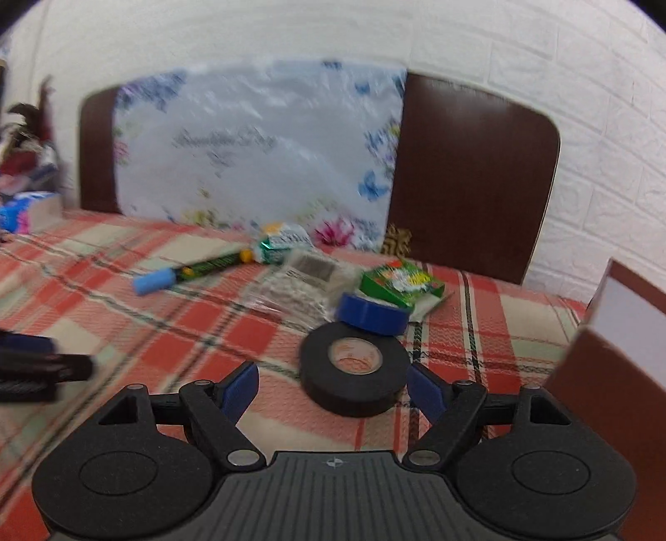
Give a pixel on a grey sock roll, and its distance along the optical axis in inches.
I don't see the grey sock roll anywhere in the frame.
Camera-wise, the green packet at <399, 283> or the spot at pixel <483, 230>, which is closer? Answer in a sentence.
It looks like the green packet at <399, 283> is nearer.
